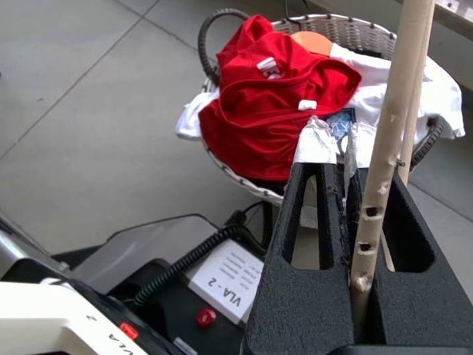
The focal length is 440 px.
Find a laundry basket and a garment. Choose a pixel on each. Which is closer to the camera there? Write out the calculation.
Laundry basket: pixel (358, 35), depth ≈ 77.9 cm
Garment: pixel (275, 75), depth ≈ 64.1 cm
Comparison: 64.1 < 77.9
Closer to the camera: garment
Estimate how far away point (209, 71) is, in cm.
74.4
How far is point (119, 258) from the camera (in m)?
0.72
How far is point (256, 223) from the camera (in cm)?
95.2
